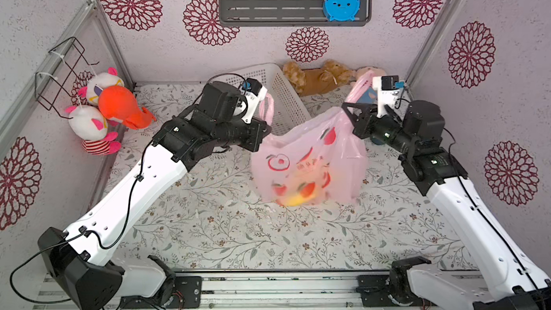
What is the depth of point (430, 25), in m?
1.074
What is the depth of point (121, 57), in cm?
115.9
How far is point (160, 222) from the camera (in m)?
0.875
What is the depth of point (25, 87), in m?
0.710
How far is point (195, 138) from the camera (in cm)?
47.8
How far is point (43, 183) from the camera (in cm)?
77.9
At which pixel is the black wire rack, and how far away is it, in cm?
(51, 87), 76.9 cm
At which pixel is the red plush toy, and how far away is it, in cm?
(122, 104), 88.8 cm
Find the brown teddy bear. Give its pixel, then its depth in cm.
(333, 74), 113.6 cm
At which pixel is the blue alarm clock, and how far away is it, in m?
(342, 3), 0.916 m
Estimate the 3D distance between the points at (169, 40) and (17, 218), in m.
0.710
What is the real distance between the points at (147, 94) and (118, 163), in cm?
32.6
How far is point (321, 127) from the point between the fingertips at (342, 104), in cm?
7.9
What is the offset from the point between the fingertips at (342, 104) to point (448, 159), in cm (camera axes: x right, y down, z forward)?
14.1, 10.7, -18.9
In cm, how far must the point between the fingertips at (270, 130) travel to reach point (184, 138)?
27.1
